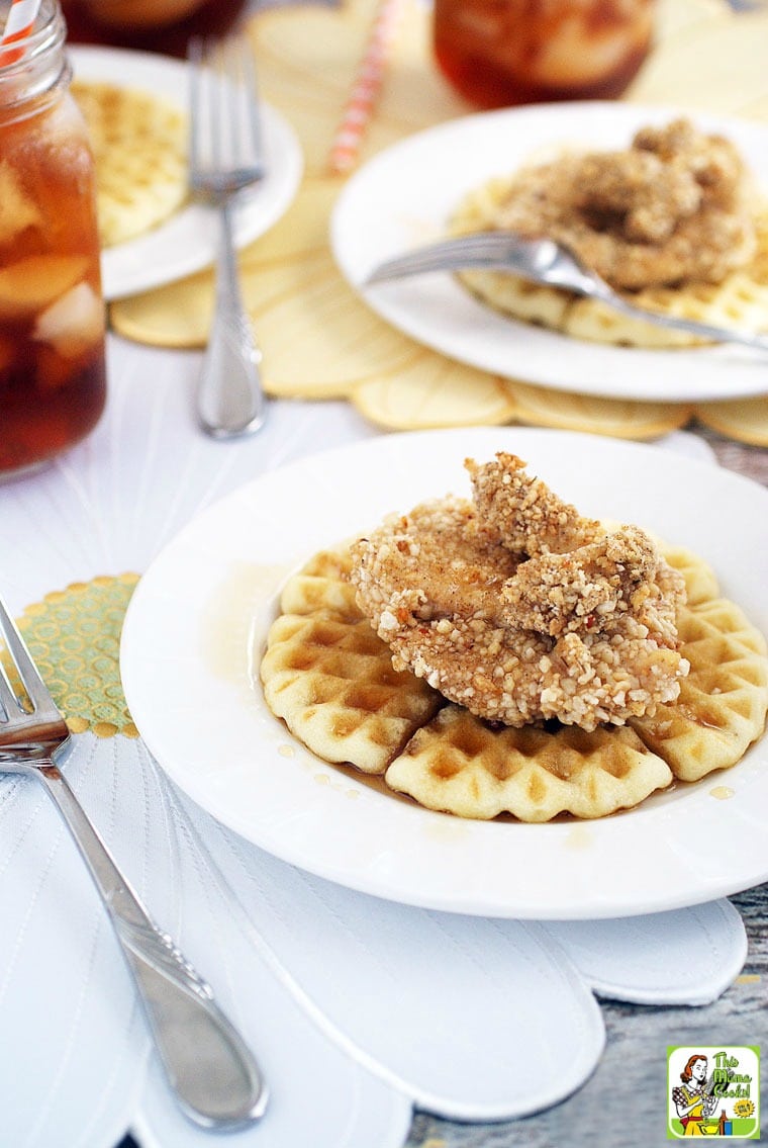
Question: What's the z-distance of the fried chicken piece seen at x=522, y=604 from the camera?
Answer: 527 mm

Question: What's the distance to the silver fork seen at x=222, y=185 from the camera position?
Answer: 748 mm

